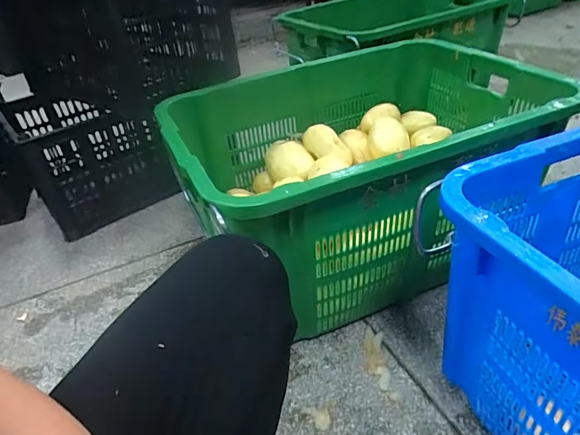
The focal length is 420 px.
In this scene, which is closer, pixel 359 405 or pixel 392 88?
pixel 359 405

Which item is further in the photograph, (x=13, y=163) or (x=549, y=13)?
(x=549, y=13)

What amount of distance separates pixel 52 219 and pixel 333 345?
2.642 feet

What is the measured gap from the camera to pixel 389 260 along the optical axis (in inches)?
27.41

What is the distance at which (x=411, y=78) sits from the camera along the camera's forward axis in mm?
1025

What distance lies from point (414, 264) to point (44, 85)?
104.4cm

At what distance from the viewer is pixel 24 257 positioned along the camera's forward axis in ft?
3.299

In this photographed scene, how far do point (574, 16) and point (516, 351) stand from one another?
2.004 meters

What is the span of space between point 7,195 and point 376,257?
978 millimetres

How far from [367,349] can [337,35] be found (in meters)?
0.798

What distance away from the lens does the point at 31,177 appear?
106.6cm

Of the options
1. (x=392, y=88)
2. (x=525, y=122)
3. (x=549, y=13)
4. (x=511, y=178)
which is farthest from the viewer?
(x=549, y=13)

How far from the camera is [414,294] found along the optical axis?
2.715ft

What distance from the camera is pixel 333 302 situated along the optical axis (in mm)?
716

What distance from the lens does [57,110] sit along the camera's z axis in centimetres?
112.4

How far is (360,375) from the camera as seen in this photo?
0.715 m

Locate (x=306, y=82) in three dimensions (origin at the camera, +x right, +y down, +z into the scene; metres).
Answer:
(0.037, -0.299, 0.950)

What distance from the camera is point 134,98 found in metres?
1.038

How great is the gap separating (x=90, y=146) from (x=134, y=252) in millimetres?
318

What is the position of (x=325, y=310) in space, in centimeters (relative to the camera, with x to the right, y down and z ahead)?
(6.1, 16.0, 72.3)

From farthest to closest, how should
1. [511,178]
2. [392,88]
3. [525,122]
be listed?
[392,88] > [525,122] > [511,178]

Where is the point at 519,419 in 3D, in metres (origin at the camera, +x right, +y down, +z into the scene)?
(0.274, 0.241, 0.505)

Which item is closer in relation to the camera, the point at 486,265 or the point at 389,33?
the point at 486,265
